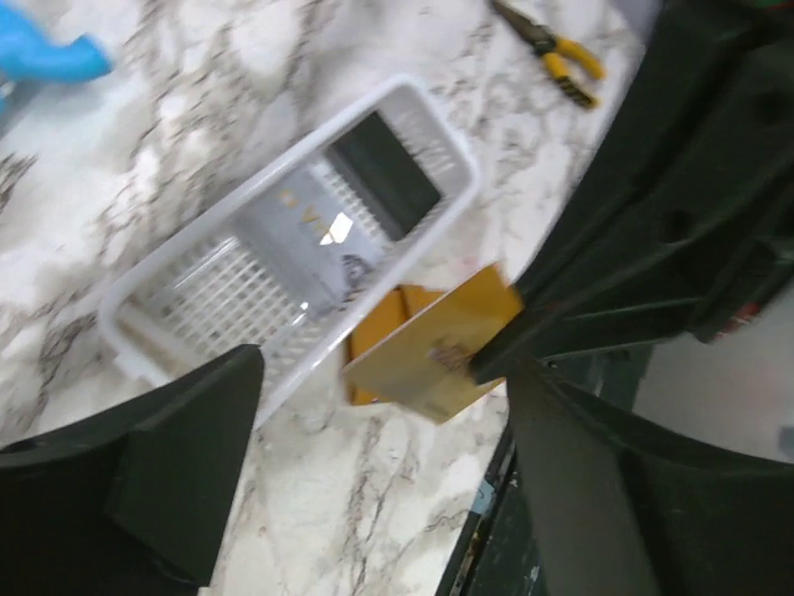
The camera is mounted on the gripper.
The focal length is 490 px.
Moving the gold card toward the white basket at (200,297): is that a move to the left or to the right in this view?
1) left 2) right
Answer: 1) left
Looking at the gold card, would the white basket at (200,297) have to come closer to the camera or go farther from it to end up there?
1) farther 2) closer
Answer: 2) closer
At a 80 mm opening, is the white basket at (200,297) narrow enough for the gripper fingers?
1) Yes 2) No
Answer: 2) No
